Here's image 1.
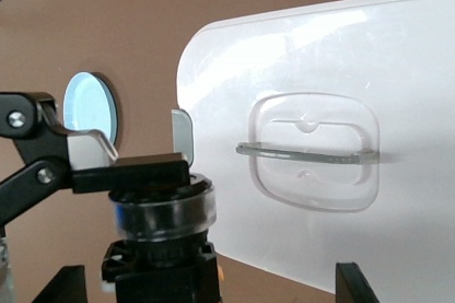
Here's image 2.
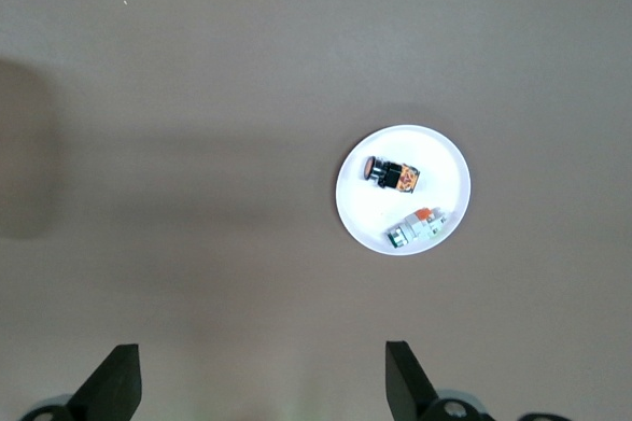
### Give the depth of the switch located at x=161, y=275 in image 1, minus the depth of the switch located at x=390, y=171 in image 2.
-0.434 metres.

